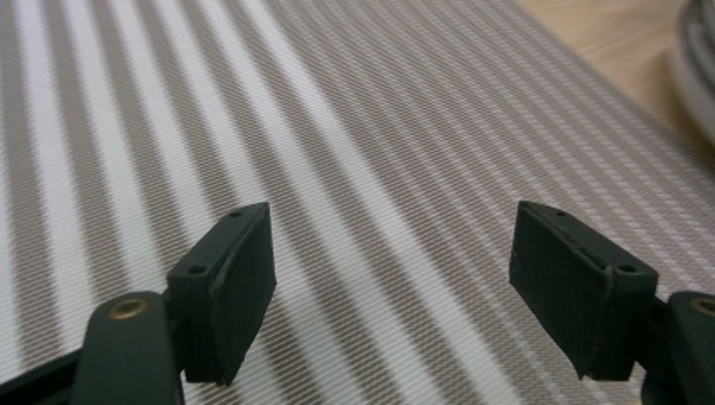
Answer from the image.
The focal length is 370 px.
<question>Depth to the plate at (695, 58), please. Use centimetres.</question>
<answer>16.7 cm</answer>
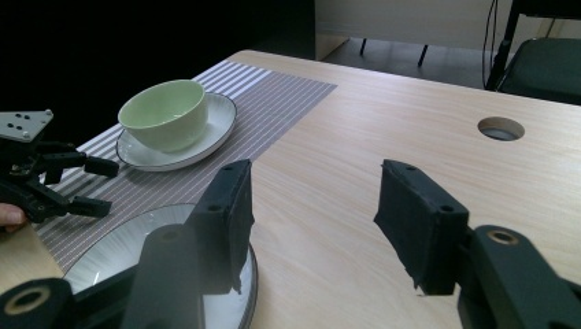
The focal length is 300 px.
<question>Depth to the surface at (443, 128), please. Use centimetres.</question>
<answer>38.5 cm</answer>
